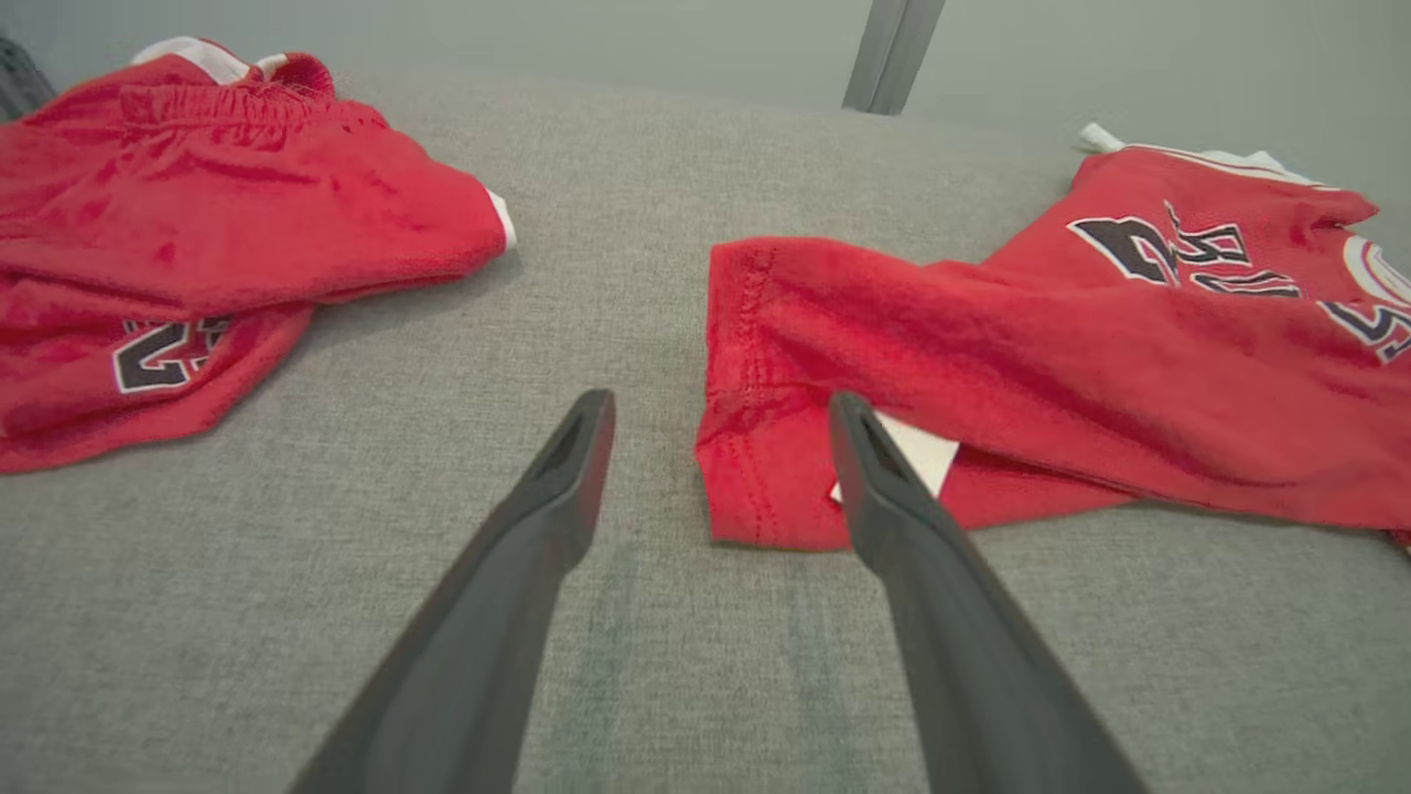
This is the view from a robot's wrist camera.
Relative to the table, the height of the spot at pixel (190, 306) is 2.6cm.
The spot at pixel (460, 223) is 2.4cm above the table.
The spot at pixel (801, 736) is 0.0cm above the table.
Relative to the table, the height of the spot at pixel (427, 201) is 2.9cm.
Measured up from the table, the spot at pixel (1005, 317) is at 5.0cm.
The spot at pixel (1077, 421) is 2.8cm above the table.
